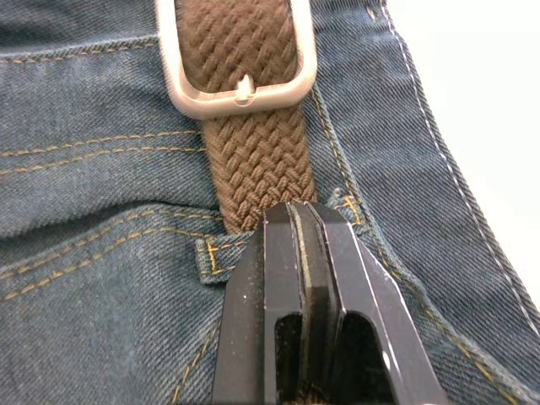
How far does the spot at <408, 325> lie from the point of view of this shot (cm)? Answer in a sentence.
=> The spot at <408, 325> is at a depth of 5.6 centimeters.
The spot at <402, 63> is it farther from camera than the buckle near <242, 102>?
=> yes
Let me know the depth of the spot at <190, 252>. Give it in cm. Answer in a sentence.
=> Along the camera's viewing axis, the spot at <190, 252> is 9.1 centimeters out.
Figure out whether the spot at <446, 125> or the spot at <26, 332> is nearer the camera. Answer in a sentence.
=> Checking the spot at <26, 332> against the spot at <446, 125>, the one with less depth is the spot at <26, 332>.
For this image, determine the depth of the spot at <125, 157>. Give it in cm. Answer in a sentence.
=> The range from the camera to the spot at <125, 157> is 9.7 centimeters.
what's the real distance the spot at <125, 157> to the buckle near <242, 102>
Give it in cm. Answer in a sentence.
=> Between the spot at <125, 157> and the buckle near <242, 102>, the distance is 3.8 centimeters.
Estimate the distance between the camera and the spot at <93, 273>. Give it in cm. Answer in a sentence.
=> The depth of the spot at <93, 273> is 8.8 centimeters.
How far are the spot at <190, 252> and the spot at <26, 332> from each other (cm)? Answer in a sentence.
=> The spot at <190, 252> and the spot at <26, 332> sit about 4.4 centimeters from each other.
